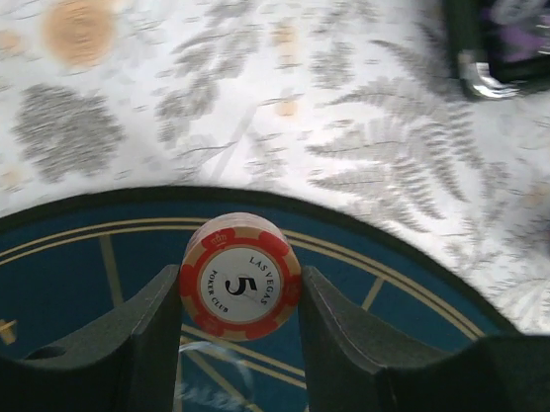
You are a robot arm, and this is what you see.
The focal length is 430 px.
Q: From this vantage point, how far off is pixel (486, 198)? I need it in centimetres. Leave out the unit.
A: 26.6
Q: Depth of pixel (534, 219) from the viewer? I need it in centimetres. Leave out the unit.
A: 26.9
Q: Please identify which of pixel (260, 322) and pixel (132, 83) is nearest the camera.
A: pixel (260, 322)
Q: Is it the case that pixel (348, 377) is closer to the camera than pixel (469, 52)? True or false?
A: true
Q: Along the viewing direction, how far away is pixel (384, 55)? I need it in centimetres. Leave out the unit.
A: 25.4
